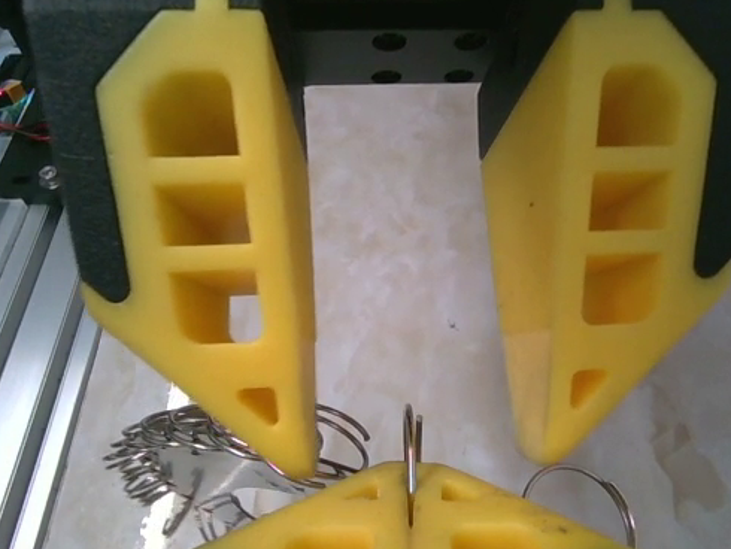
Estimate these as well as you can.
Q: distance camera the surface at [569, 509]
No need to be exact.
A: approximately 25 centimetres
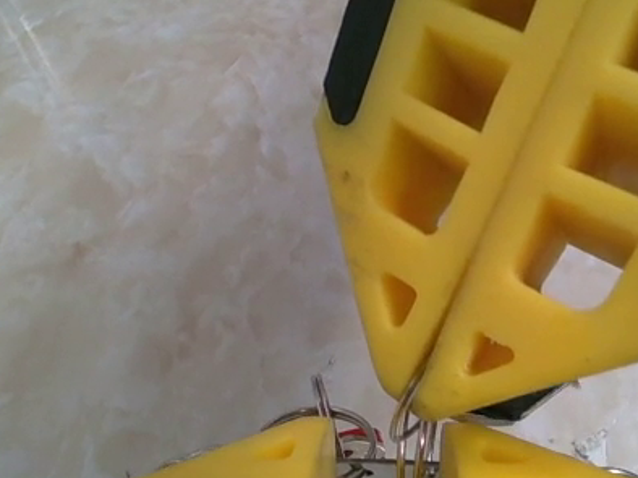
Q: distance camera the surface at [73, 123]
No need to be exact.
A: approximately 42 centimetres
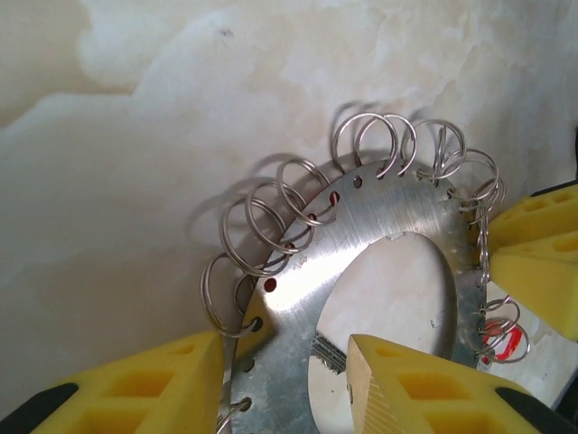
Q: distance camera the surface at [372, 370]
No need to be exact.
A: approximately 7 centimetres
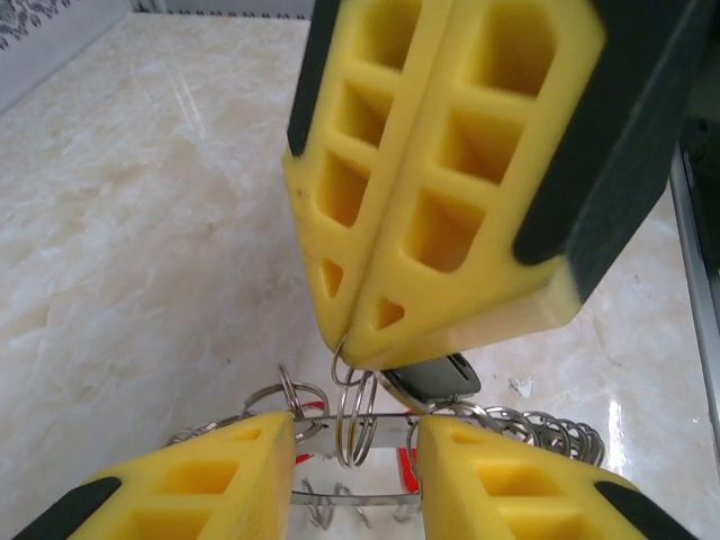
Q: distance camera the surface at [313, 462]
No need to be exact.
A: approximately 25 centimetres
